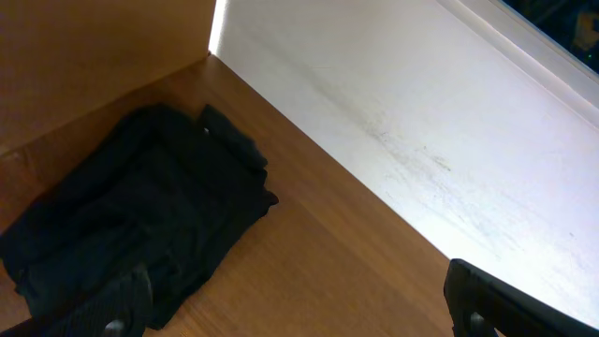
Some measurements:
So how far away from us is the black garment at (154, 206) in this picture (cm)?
41.9 centimeters.
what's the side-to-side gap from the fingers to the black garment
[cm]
Around 20.0 centimeters left.
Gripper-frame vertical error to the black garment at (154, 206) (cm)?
Shift 15.8 centimeters down.
